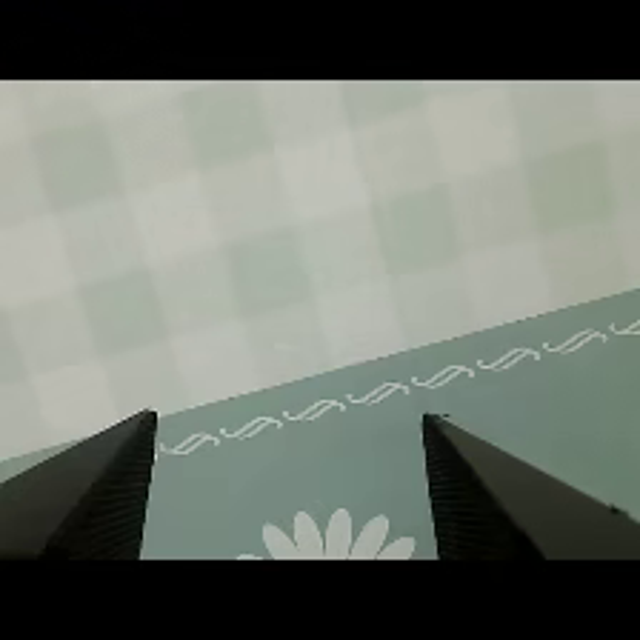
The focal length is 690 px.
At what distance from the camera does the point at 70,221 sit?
1.152ft

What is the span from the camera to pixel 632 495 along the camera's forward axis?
1.202 feet

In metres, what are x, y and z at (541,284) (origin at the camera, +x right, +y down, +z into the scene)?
(0.125, -0.024, 0.351)

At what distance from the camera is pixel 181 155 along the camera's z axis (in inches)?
13.58

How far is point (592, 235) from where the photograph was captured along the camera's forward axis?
347mm

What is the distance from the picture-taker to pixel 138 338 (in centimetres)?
36.0

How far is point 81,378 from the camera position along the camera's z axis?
1.193ft

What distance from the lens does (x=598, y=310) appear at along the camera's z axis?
0.352m

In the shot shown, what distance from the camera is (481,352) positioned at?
357mm

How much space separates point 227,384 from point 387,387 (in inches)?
3.31

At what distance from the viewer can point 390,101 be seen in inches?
13.35

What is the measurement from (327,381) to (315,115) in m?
0.135

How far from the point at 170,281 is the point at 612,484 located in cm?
25.8

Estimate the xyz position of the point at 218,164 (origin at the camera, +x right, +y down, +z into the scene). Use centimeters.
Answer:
(-4.0, -8.4, 34.5)

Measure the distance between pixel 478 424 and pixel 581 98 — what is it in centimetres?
17.1

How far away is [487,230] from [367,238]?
61 mm

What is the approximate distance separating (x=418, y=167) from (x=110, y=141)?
0.155 meters

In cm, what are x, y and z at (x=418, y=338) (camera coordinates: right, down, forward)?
(6.3, 0.4, 35.7)
